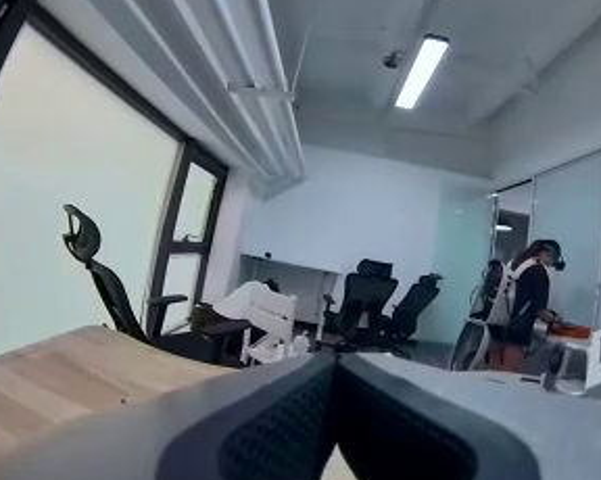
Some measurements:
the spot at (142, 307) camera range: 2.4 m
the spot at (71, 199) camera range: 1.4 m
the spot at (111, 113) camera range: 1.6 m
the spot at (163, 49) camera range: 1.3 m
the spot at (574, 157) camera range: 2.3 m
